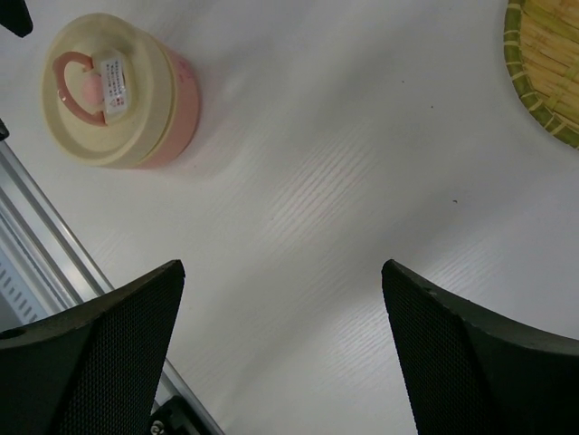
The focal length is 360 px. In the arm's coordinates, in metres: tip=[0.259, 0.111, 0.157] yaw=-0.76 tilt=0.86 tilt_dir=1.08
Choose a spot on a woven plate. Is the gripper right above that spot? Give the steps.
Woven plate: pixel (541, 27)
Going straight down, the gripper lands at: (334, 237)
Error right in the image ≈ 0.134 m
Error up in the image ≈ 0.141 m
Image right, in the arm's axes = (cos(yaw), sin(yaw)) = (cos(-0.76), sin(-0.76)) = (0.725, -0.689)
Image up, in the arm's axes = (-sin(yaw), cos(yaw)) = (0.689, 0.725)
Move = error right · image right + error up · image up = 0.134 · (0.725, -0.689) + 0.141 · (0.689, 0.725) = (0.194, 0.010) m
New position = tip + move = (0.259, 0.111) + (0.194, 0.010) = (0.453, 0.121) m
Length of the move = √(0.194² + 0.010²) = 0.194 m
Lined up (within 0.02 m)? 0.194 ≥ 0.02, so no
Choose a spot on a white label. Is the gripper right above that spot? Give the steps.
White label: pixel (115, 95)
Going straight down, the gripper lands at: (334, 237)
Error right in the image ≈ -0.157 m
Error up in the image ≈ 0.107 m
Image right, in the arm's axes = (cos(yaw), sin(yaw)) = (cos(-0.76), sin(-0.76)) = (0.725, -0.689)
Image up, in the arm's axes = (-sin(yaw), cos(yaw)) = (0.689, 0.725)
Move = error right · image right + error up · image up = -0.157 · (0.725, -0.689) + 0.107 · (0.689, 0.725) = (-0.040, 0.186) m
New position = tip + move = (0.259, 0.111) + (-0.040, 0.186) = (0.219, 0.297) m
Length of the move = √((-0.040)² + 0.186²) = 0.190 m
Lined up (within 0.02 m)? 0.190 ≥ 0.02, so no
